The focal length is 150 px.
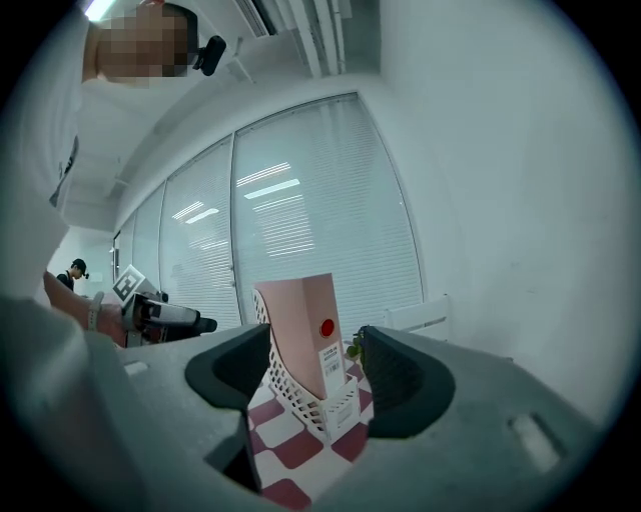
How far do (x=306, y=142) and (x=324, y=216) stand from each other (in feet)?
1.845

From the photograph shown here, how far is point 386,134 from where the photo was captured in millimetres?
742

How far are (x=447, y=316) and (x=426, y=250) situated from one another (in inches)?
14.11

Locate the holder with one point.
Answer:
(300,396)

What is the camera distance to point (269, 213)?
900 millimetres

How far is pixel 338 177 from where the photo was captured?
82.3cm

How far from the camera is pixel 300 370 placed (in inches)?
8.62

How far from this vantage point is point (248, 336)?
67mm

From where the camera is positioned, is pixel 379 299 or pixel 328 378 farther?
pixel 379 299

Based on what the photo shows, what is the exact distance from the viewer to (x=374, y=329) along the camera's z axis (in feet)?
0.265

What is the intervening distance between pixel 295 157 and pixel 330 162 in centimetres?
23.9

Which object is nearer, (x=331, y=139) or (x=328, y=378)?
(x=328, y=378)

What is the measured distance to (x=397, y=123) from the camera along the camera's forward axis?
2.379 feet

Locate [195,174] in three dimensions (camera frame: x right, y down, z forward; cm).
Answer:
(-118.0, -76.2, 111.7)

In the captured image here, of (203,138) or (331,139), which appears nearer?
(331,139)

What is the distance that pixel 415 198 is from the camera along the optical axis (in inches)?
27.09

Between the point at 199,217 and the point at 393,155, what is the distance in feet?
4.776

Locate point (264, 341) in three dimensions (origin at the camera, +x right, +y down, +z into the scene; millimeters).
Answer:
(-32, 52, 79)
